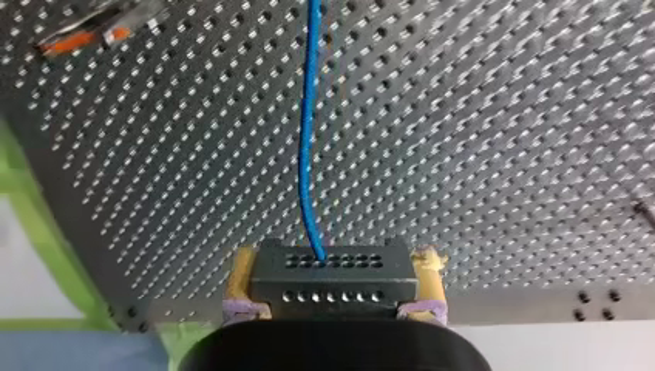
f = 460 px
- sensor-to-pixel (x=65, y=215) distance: 0.460 metres
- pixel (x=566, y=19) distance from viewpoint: 0.305 metres
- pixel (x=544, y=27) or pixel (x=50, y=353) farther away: Pixel (x=50, y=353)
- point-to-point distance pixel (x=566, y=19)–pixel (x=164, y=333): 0.515 metres
